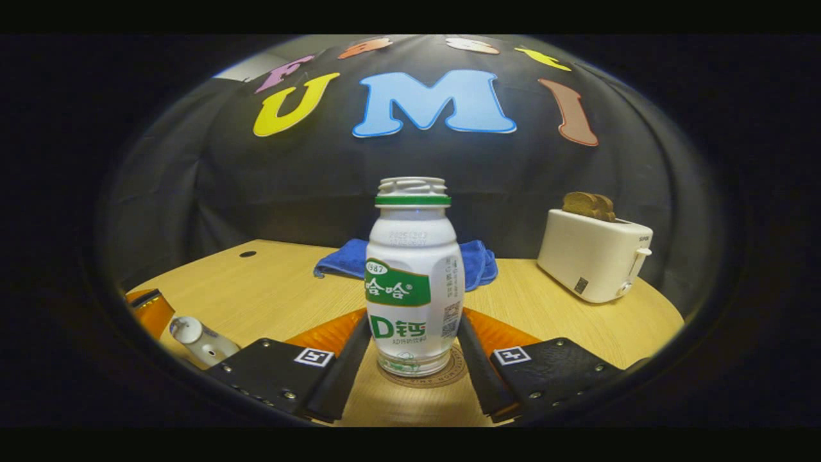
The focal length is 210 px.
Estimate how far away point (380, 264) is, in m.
0.10
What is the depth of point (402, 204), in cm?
10.0
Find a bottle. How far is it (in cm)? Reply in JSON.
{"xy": [414, 276], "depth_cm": 10.1}
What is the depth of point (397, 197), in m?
0.10
